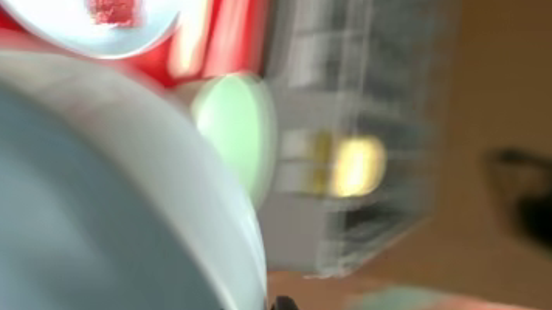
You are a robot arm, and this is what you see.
the surface at (10,39) to the surface at (439,68) straight line (centimeters)	78.3
viewer distance to the surface at (278,149) (centimeters)	46.7
depth to the surface at (10,39) (centimeters)	24.1
3D dist the surface at (284,166) to the surface at (56,48) (centimeters)	24.4
